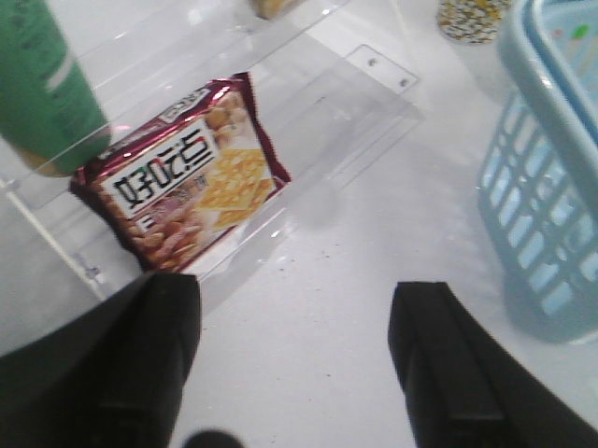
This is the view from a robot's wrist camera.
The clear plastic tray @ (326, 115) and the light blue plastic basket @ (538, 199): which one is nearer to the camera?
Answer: light blue plastic basket
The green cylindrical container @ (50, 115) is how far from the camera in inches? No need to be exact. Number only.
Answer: 11
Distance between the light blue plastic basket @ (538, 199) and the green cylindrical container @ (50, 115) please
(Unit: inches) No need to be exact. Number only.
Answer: 13
